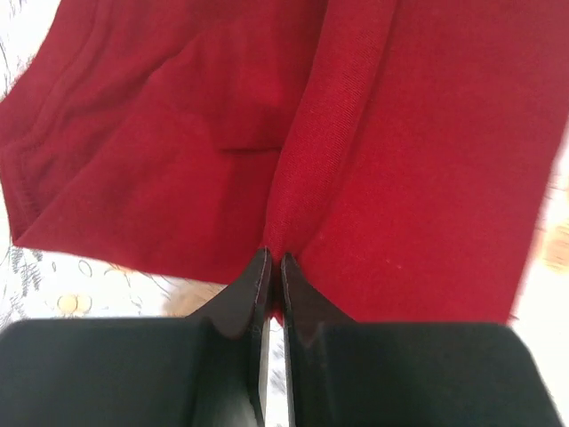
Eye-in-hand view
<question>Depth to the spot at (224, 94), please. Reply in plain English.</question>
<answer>The camera sees the spot at (224, 94) at a depth of 0.169 m.</answer>
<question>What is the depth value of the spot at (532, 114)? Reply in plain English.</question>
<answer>The estimated depth of the spot at (532, 114) from the camera is 0.168 m.</answer>
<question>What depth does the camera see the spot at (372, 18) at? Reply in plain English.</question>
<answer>From where the picture was taken, the spot at (372, 18) is about 0.146 m away.</answer>
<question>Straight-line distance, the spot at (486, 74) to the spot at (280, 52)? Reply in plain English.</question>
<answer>The estimated distance from the spot at (280, 52) to the spot at (486, 74) is 0.100 m.</answer>
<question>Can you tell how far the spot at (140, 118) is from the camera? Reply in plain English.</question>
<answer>The scene depth at the spot at (140, 118) is 0.168 m.</answer>
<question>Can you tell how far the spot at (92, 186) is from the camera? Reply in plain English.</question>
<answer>The depth of the spot at (92, 186) is 0.167 m.</answer>
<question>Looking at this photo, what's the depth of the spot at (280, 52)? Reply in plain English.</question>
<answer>The picture puts the spot at (280, 52) at a depth of 0.168 m.</answer>
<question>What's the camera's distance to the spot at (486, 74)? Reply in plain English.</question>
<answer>The distance between the lens and the spot at (486, 74) is 0.166 m.</answer>
